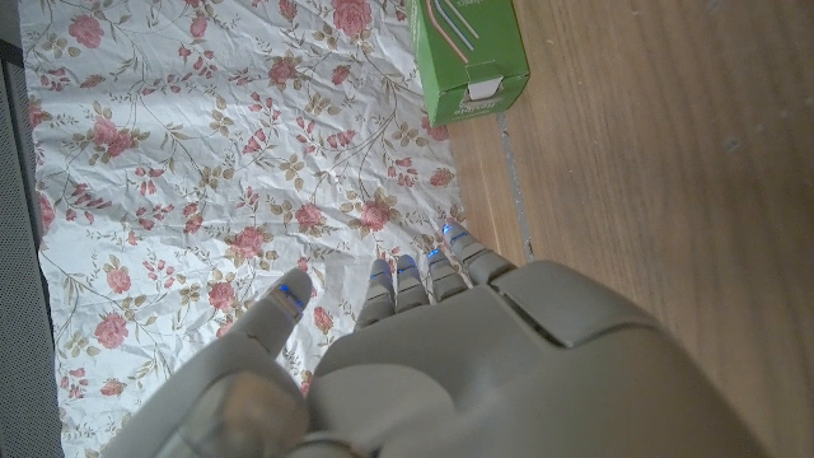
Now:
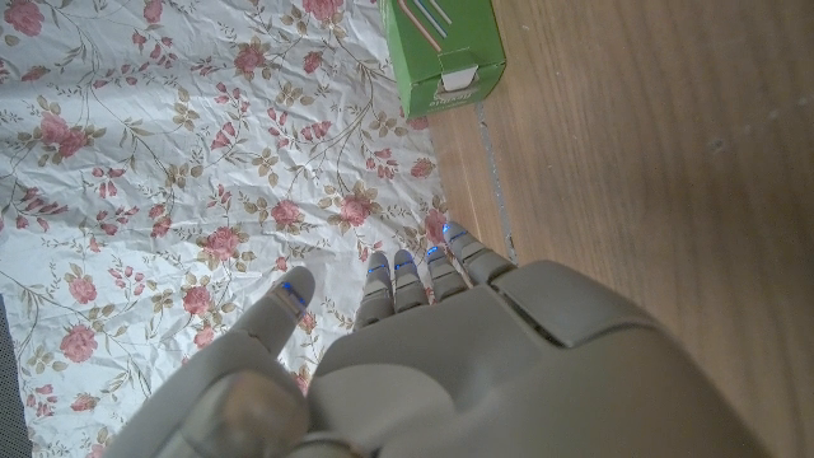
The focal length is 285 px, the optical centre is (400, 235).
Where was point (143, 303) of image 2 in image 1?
[171, 295]
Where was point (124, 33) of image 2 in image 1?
[171, 47]
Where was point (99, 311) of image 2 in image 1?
[132, 301]
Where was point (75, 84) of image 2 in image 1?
[126, 92]
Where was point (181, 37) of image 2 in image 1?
[221, 50]
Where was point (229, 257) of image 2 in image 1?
[254, 256]
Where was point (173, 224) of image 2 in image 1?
[204, 222]
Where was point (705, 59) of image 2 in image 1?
[720, 66]
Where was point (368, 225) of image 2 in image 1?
[387, 231]
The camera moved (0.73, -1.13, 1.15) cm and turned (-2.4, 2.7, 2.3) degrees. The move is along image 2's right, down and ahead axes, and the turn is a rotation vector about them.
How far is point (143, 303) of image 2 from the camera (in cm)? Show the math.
In image 1: (171, 295)
Lens distortion: small
Corrected for the turn = (171, 295) rotated by (2.4, -2.7, -2.3) degrees = (153, 294)
Shift in x = 153 − 143 = 10 px
Pixels from centre = 153 − 400 = -247 px
Depth = (focal length × move right − pixels from centre × move ahead) / shift = (285 × 0.73 − (-247) × 1.15) / 10 = (208.05 − (-284.05)) / 10 = 492.1 / 10 = 49.2 cm
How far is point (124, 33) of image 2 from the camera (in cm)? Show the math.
In image 1: (171, 47)
Lens distortion: small, but non-square pixels can throw off triangulation
Depth by eye ≈ 53.1 cm
